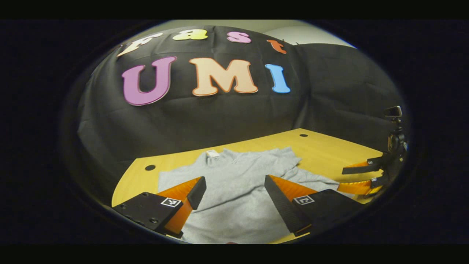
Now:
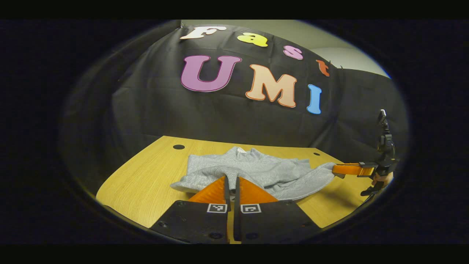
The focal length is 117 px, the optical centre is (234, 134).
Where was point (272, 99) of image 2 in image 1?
[226, 89]
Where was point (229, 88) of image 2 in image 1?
[175, 91]
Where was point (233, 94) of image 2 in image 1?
[181, 96]
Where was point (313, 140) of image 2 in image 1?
[295, 120]
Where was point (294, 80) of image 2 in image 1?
[247, 63]
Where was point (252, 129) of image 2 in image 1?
[218, 127]
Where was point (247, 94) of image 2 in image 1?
[195, 91]
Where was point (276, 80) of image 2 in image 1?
[225, 68]
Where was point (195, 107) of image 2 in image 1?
[150, 123]
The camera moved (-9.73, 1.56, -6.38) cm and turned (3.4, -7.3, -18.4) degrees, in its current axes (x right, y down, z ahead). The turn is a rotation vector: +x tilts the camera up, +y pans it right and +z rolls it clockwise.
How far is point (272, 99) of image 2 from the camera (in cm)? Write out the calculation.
Same point in image 1: (226, 89)
Lens distortion: too large to triangulate
Depth by eye ≈ 61.5 cm
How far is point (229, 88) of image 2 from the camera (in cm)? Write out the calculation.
Same point in image 1: (175, 91)
Lens distortion: too large to triangulate
Depth by eye ≈ 55.0 cm
